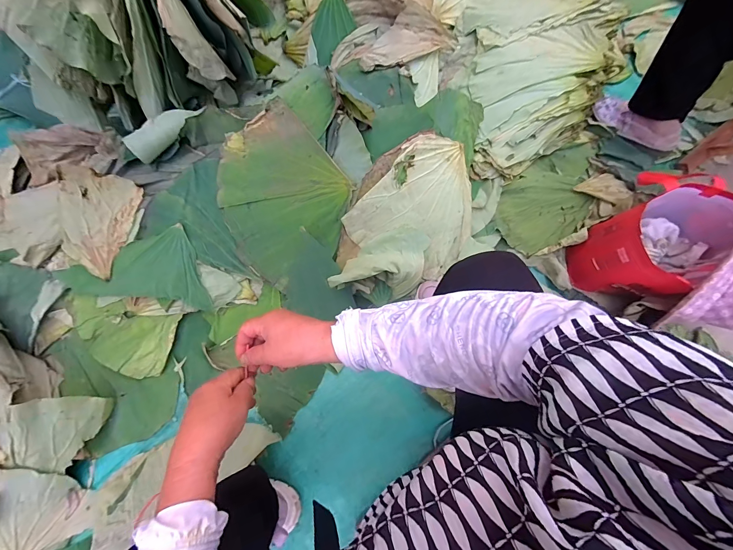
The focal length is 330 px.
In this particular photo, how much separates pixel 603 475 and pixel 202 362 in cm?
77.3

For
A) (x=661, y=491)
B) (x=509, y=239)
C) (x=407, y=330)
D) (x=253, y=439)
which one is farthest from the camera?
(x=509, y=239)

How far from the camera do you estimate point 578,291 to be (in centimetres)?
78.6

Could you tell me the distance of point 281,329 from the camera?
34.4cm

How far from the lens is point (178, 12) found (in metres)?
0.699

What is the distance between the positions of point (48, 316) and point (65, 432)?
0.798 ft

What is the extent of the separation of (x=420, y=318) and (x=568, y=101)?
0.835 meters

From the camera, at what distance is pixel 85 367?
70.6 cm

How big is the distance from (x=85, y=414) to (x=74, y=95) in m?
0.661

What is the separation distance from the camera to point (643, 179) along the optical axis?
2.291ft

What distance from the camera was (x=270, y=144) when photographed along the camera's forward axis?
0.700 m

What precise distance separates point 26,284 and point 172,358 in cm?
34.3

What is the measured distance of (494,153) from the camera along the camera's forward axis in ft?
2.747

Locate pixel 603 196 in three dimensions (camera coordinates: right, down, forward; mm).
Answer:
(576, -190, 799)

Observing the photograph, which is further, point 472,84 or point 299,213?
point 472,84

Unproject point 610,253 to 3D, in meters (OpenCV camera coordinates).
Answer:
(0.498, -0.044, 0.671)

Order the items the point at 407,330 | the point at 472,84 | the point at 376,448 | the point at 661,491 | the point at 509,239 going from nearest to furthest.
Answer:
the point at 661,491 < the point at 407,330 < the point at 376,448 < the point at 509,239 < the point at 472,84

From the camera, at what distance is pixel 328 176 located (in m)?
0.687

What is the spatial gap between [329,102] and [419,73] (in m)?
0.379

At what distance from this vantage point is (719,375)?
0.548 ft

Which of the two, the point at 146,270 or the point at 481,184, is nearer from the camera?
the point at 146,270

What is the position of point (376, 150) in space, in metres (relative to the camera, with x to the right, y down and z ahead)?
(0.021, -0.256, 0.674)

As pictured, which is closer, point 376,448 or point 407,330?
point 407,330
